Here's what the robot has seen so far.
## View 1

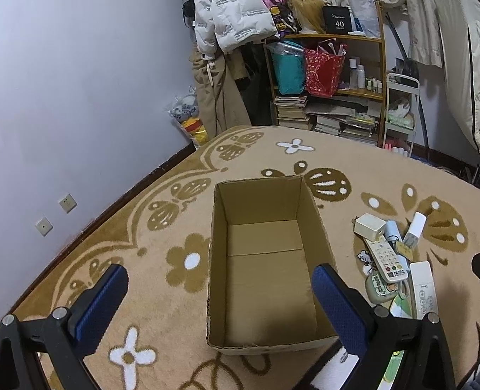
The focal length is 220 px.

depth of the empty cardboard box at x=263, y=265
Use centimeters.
approximately 34.2 centimetres

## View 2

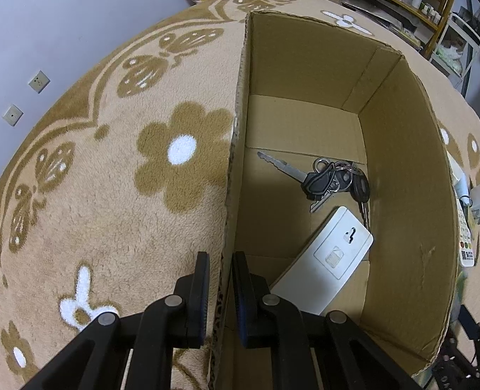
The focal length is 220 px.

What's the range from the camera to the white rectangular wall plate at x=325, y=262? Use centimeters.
approximately 16.2 centimetres

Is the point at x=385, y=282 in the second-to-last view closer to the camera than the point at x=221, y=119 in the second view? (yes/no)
no

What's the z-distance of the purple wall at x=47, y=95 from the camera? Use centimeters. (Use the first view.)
approximately 67.2 centimetres

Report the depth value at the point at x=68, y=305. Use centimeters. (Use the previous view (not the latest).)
approximately 30.6 centimetres

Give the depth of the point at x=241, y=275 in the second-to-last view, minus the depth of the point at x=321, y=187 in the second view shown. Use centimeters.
14.7 centimetres

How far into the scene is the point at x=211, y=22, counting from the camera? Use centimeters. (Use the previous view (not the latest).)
approximately 79.0 centimetres

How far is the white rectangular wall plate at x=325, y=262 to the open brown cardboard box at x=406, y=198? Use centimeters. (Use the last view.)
approximately 8.7 centimetres

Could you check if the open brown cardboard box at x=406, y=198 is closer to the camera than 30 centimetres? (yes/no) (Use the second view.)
yes

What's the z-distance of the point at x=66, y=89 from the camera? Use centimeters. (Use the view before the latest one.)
approximately 74.8 centimetres

